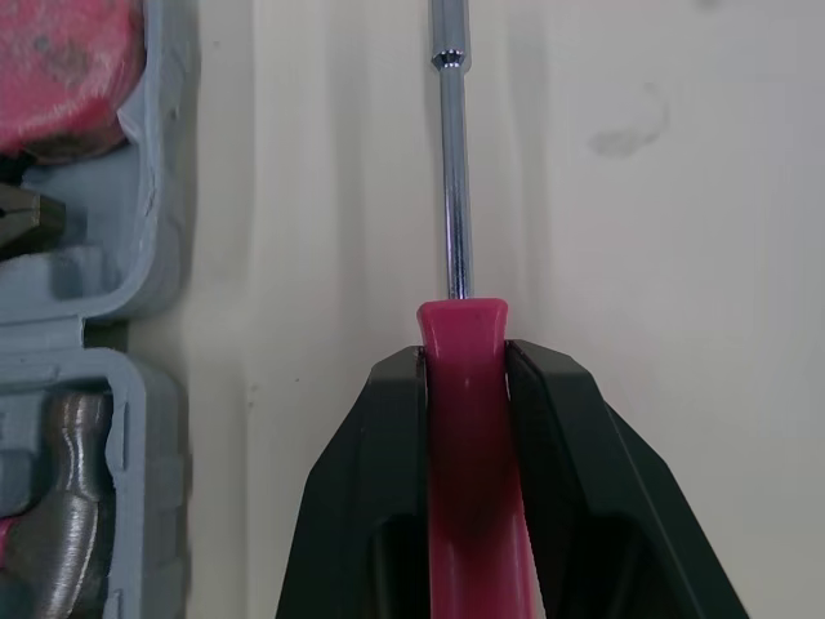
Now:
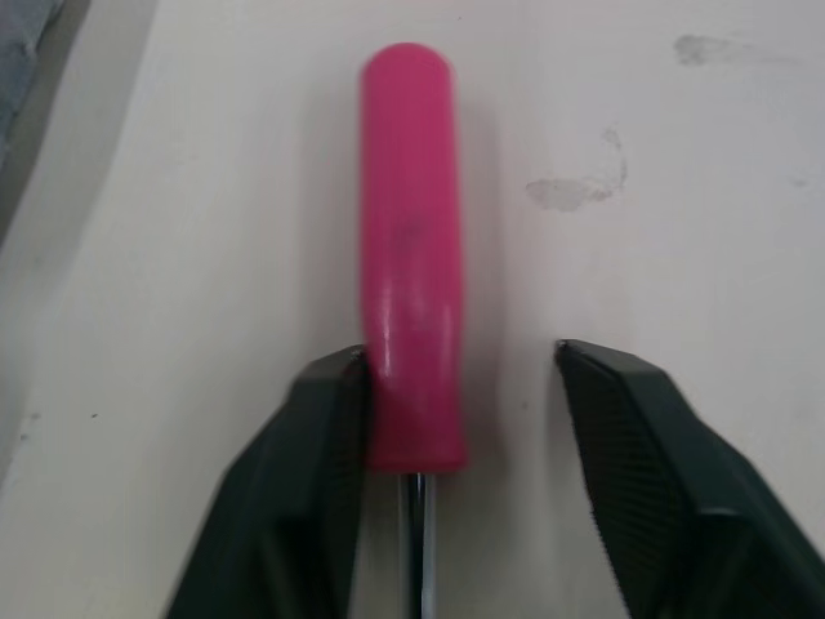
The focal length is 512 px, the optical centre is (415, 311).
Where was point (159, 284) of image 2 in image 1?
[314, 270]
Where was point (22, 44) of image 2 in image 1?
[171, 108]
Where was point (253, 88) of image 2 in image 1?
[345, 104]
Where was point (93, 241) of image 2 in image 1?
[256, 248]
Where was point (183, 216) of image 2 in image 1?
[318, 215]
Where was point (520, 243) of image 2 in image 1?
[583, 187]
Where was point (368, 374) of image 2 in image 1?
on the gripper
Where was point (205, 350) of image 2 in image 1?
[362, 311]
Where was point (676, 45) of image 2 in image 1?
out of view
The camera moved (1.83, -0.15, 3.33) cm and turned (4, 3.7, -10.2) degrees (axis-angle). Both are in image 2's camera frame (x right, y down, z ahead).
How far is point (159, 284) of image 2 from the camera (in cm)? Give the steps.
Match in image 1: (314, 270)
Lens distortion: small
Without the rotation = (314, 270) rotated by (-4, -3.7, 10.2) degrees = (286, 285)
Disparity in x = 286 - 159 = 127 px
Pixels from centre = 286 - 415 = -129 px
Depth = (focal length × move right - pixels from centre × move ahead) / disparity = (512 × 1.83 - (-129) × 3.33) / 127 = (936.96 - (-429.57)) / 127 = 1366.53 / 127 = 10.8 cm
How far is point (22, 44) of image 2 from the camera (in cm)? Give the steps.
Match in image 1: (171, 108)
Lens distortion: small
Without the rotation = (171, 108) rotated by (-4, -3.7, 10.2) degrees = (174, 100)
Disparity in x = 174 - 22 = 152 px
Pixels from centre = 174 - 415 = -241 px
Depth = (focal length × move right - pixels from centre × move ahead) / disparity = (512 × 1.83 - (-241) × 3.33) / 152 = (936.96 - (-802.53)) / 152 = 1739.49 / 152 = 11.4 cm
